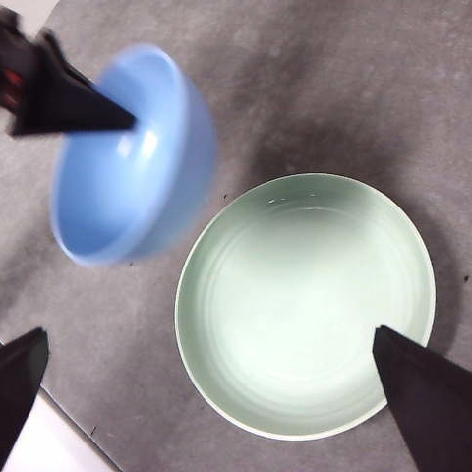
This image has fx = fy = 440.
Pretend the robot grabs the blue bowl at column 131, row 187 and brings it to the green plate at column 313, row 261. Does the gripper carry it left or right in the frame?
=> right
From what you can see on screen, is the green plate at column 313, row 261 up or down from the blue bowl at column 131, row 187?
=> down
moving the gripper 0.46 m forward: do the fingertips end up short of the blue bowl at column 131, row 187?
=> no
